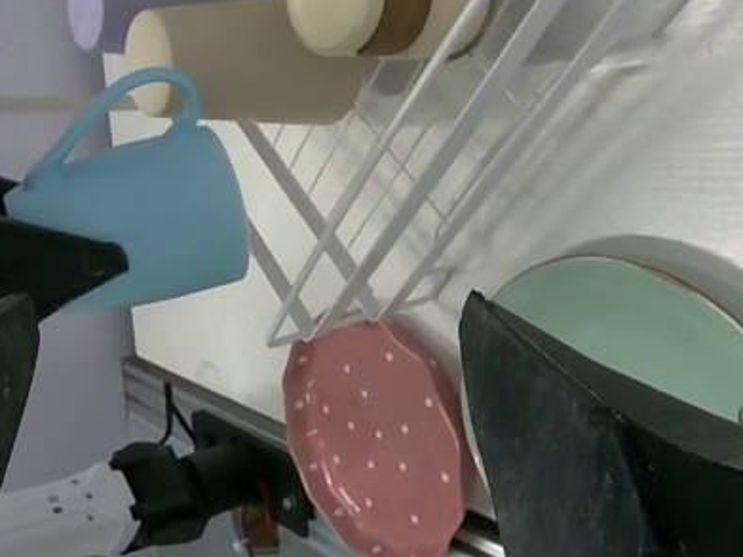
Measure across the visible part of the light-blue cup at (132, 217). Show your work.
Actual size ≈ 9.5 cm
Edge pixels: (84, 114), (171, 298)
Size in pixels = √((171 − 84)² + (298 − 114)²) = 204 px
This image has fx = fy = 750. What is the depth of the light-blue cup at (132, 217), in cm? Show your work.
Depth = focal length × actual size ÷ size in pixels = 750 × 9.5 ÷ 204 = 34.9 cm
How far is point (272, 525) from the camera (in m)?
0.71
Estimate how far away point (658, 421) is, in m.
0.08
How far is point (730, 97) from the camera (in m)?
0.34
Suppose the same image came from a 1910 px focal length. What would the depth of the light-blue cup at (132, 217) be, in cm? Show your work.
Depth = focal length × actual size ÷ size in pixels = 1910 × 9.5 ÷ 204 = 88.9 cm
